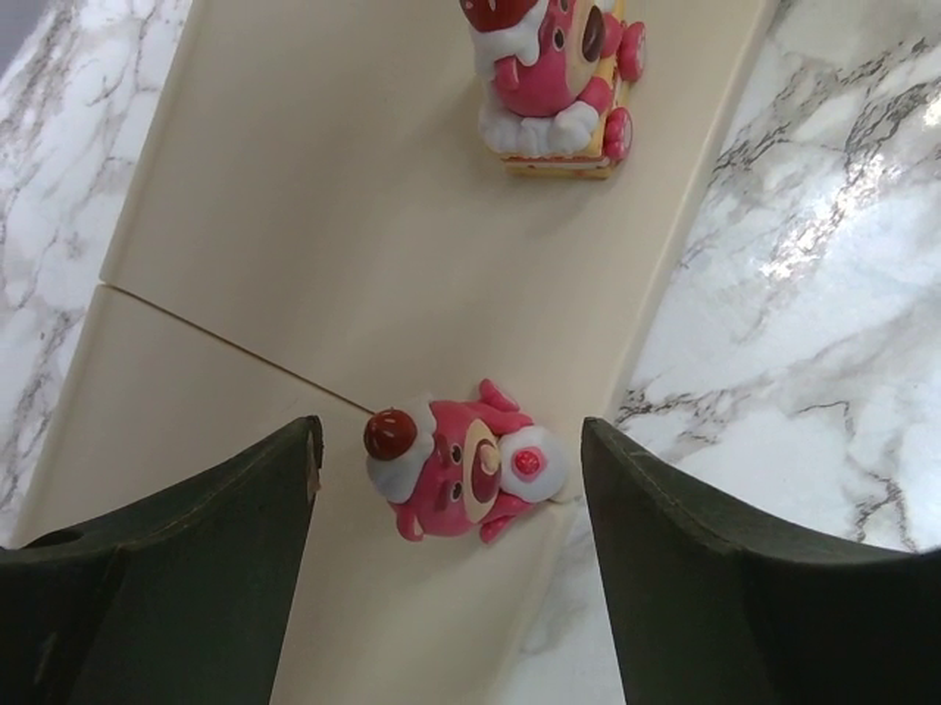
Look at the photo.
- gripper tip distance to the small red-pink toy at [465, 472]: 0.4 inches
